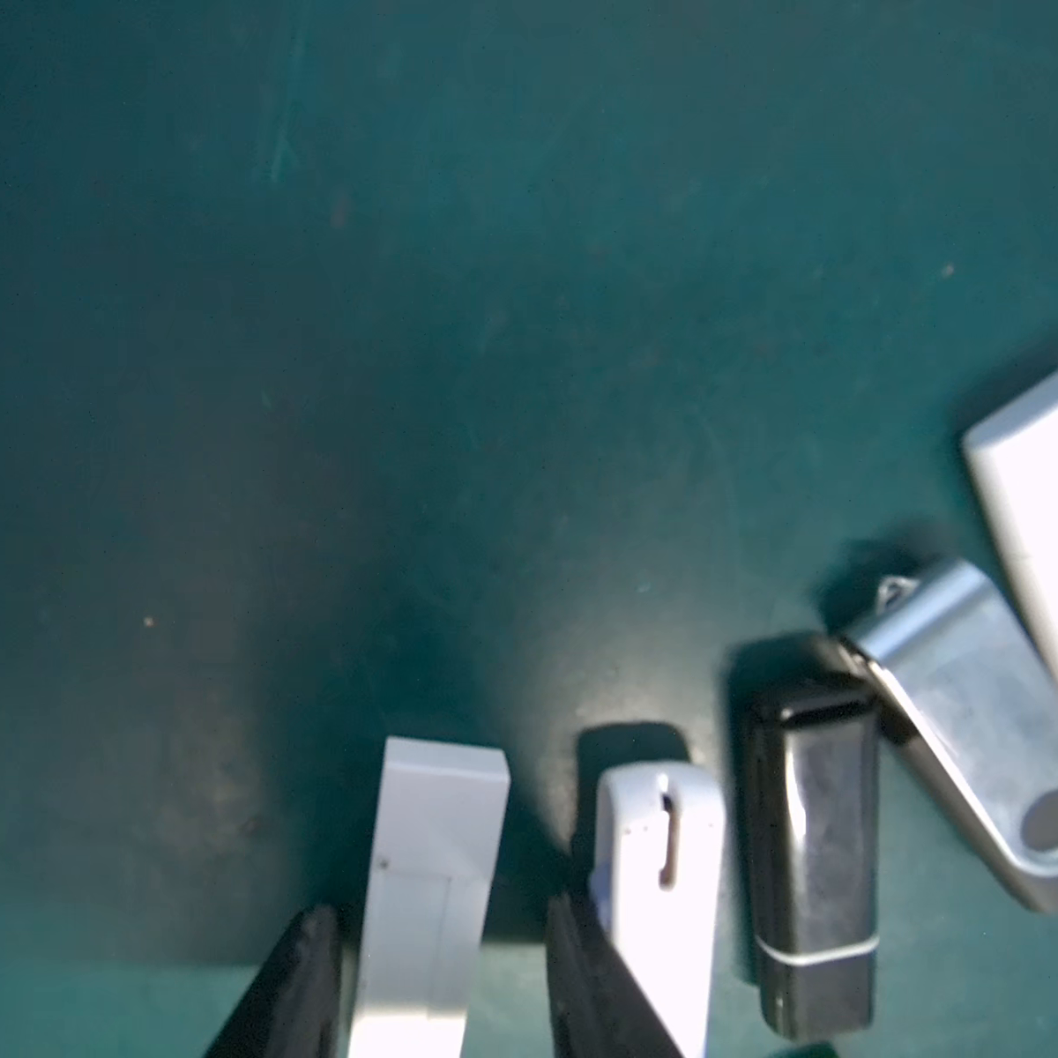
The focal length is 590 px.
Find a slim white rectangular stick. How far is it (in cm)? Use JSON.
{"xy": [442, 784], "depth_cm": 8.0}
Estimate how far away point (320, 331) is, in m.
0.073
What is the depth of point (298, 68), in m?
0.067
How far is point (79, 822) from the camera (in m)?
0.089
